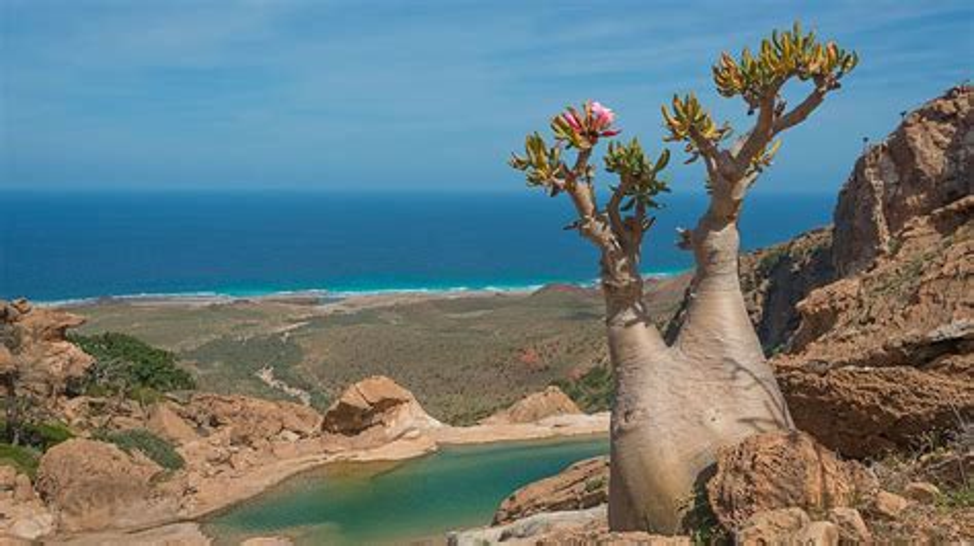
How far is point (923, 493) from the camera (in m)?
5.234
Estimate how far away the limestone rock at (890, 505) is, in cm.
487.5
